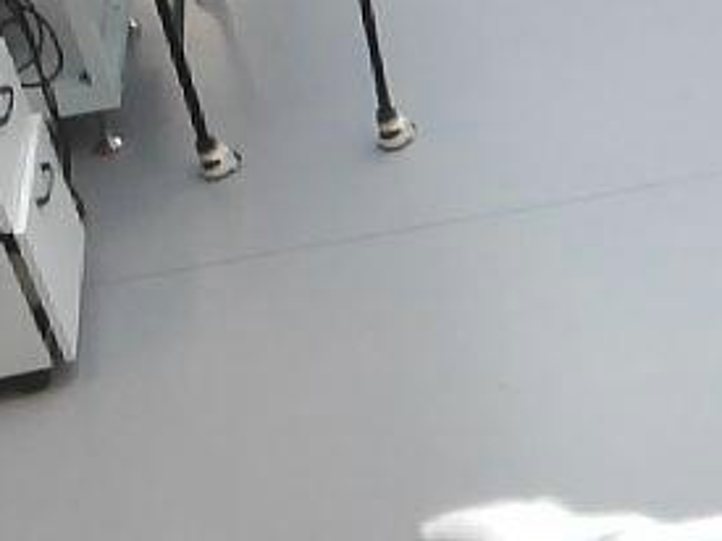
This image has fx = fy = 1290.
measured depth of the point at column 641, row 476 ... 1.909 m.
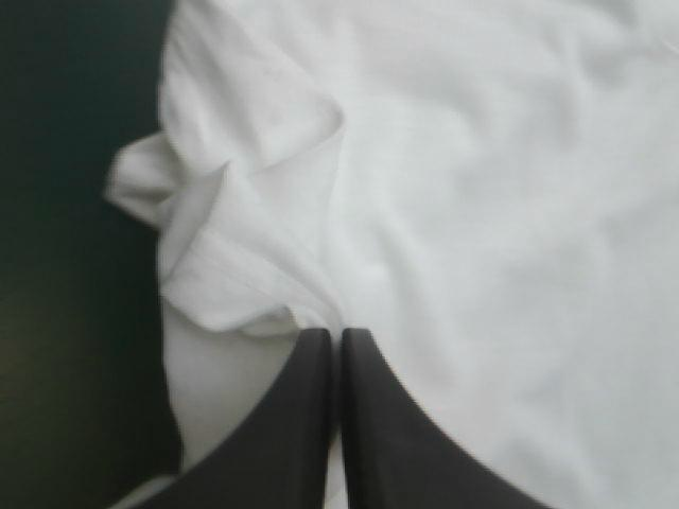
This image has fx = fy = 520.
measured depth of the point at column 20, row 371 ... 0.153 m.
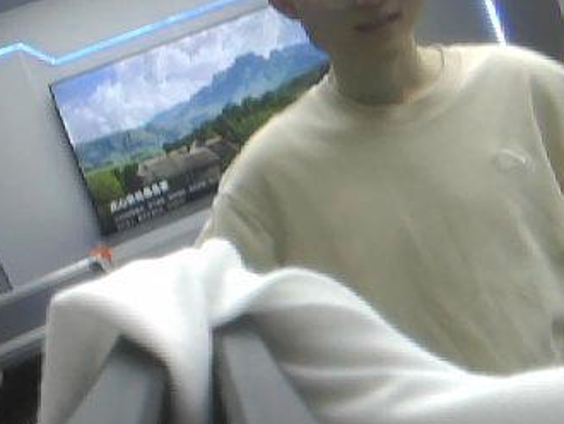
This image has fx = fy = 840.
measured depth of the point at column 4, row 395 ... 2.998 m.
